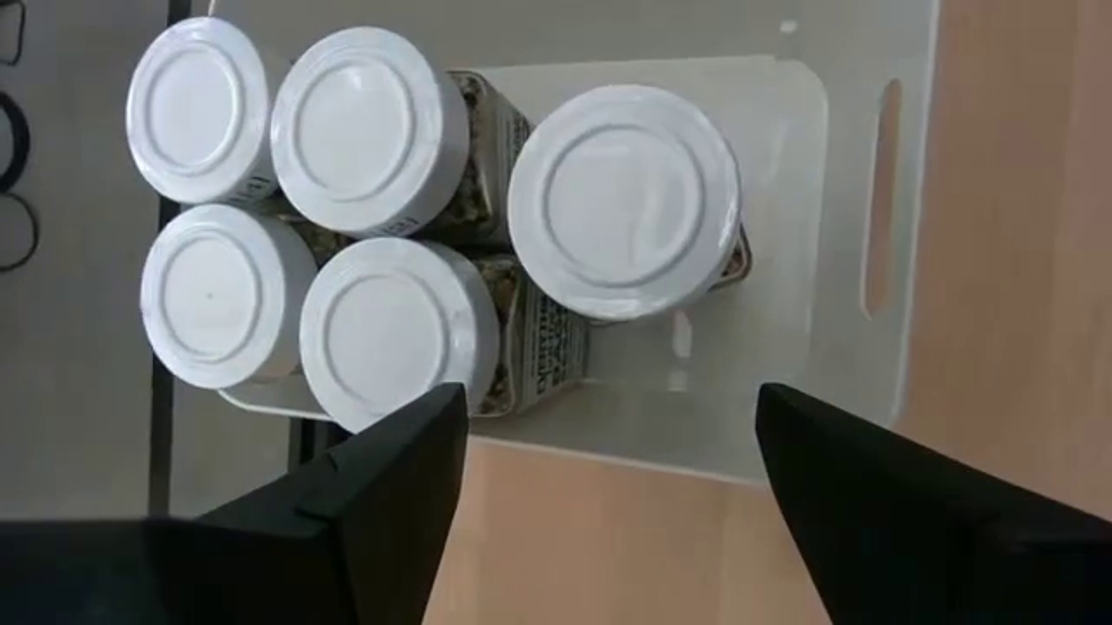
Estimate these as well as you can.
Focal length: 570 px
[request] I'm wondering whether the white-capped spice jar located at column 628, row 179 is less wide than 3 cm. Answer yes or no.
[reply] no
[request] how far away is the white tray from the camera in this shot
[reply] around 21.2 cm
